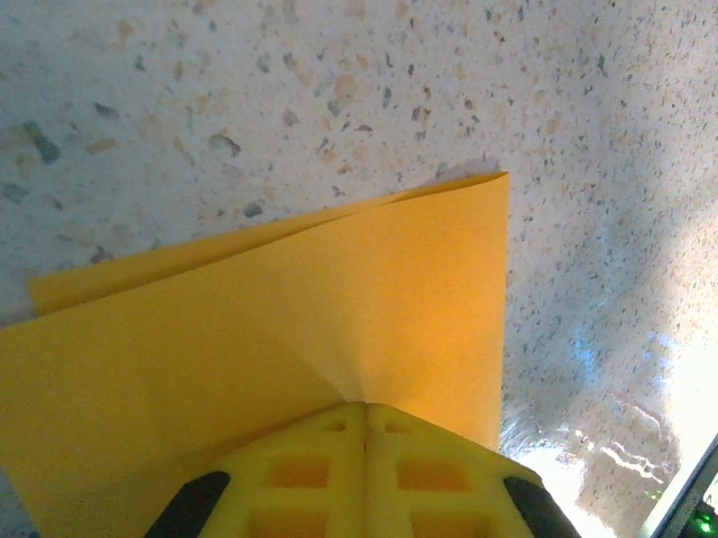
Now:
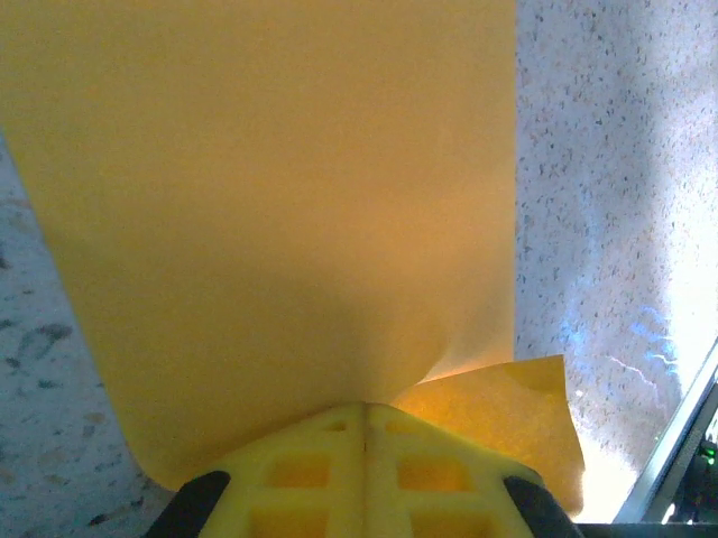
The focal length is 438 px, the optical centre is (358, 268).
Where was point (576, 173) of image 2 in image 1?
[564, 333]
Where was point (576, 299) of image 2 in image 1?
[559, 438]
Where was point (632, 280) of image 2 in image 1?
[625, 394]
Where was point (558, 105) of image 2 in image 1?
[547, 284]
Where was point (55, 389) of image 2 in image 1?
out of view
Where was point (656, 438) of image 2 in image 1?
[648, 513]
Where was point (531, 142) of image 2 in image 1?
[514, 331]
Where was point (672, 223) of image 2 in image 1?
[677, 324]
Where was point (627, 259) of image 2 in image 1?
[621, 378]
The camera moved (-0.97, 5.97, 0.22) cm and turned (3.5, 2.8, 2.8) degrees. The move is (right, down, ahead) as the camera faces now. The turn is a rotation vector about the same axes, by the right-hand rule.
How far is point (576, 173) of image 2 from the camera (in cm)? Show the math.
In image 1: (564, 333)
Lens distortion: small
With the camera's turn undone = (564, 333) rotated by (-3.5, -2.8, -2.8) degrees = (544, 349)
Disparity in y = 349 - 173 = 176 px
Pixels from centre = 349 - 268 = 81 px
Depth = (focal length * move down - pixels from centre * move ahead) / disparity = (438 * 5.97 - 81 * 0.22) / 176 = (2614.86 - 17.82) / 176 = 2597.04 / 176 = 14.8 cm
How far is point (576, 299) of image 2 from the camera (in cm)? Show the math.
In image 1: (559, 438)
Lens distortion: small
With the camera's turn undone = (559, 438) rotated by (-3.5, -2.8, -2.8) degrees = (547, 456)
Disparity in y = 456 - 299 = 157 px
Pixels from centre = 456 - 268 = 188 px
Depth = (focal length * move down - pixels from centre * move ahead) / disparity = (438 * 5.97 - 188 * 0.22) / 157 = (2614.86 - 41.36) / 157 = 2573.5 / 157 = 16.4 cm
